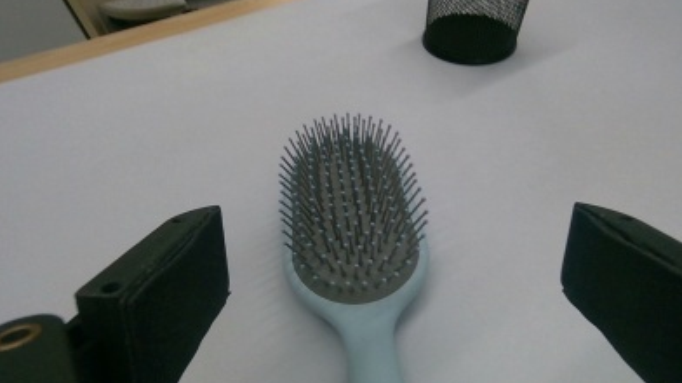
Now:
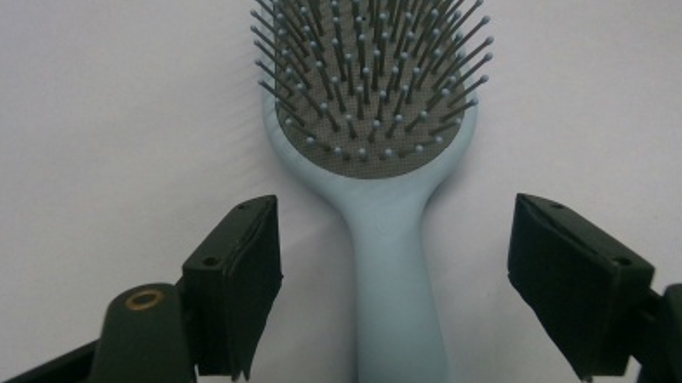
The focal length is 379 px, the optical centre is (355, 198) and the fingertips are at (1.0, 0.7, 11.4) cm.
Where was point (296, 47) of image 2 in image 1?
[307, 220]
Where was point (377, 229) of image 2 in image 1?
[363, 340]
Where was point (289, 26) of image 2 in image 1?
[303, 209]
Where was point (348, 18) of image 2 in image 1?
[339, 202]
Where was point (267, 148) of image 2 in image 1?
[285, 287]
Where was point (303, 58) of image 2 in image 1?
[311, 226]
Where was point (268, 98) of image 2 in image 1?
[288, 252]
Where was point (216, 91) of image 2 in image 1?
[252, 249]
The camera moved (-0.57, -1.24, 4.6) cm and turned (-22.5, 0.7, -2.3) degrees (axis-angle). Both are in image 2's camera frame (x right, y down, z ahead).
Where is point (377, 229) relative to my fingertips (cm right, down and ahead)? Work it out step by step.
Same point in image 1: (363, 340)
Lens distortion: small
Corrected for the turn = (363, 340) rotated by (22.5, -0.7, 2.3) degrees = (356, 185)
Parallax in y = 185 - 229 = -44 px
Pixels from centre = 185 - 198 = -13 px
Depth = (focal length · move down - pixels from centre · move ahead) / parallax = (379 · (-1.24) - (-13) · 4.6) / (-44) = (-469.96 - (-59.8)) / (-44) = -410.16 / (-44) = 9.3 cm
Right of the camera = (x - centre x) · depth / focal length = (377 - 355) · 9.3 / 379 = 0.5 cm
Down from the camera = (y - centre y) · depth / focal length = (229 - 198) · 9.3 / 379 = 0.8 cm
Offset = (right, down, depth) - fingertips = (0.5, 0.8, 9.3) - (1.0, 0.7, 11.4) = (-0.5, 0.1, -2.1) cm
Would closing now pinch that exact spot? yes
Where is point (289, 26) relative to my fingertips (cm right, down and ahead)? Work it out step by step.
Same point in image 1: (303, 209)
Lens distortion: small, but the point shifts too little to triangulate reliably
Depth by eye ≈ 10.5 cm
Right of the camera = (x - centre x) · depth / focal length = (289 - 355) · 10.5 / 379 = -1.8 cm
Down from the camera = (y - centre y) · depth / focal length = (26 - 198) · 10.5 / 379 = -4.8 cm
Offset = (right, down, depth) - fingertips = (-1.8, -4.8, 10.5) - (1.0, 0.7, 11.4) = (-2.8, -5.5, -0.9) cm
Would closing now pinch that exact spot? no
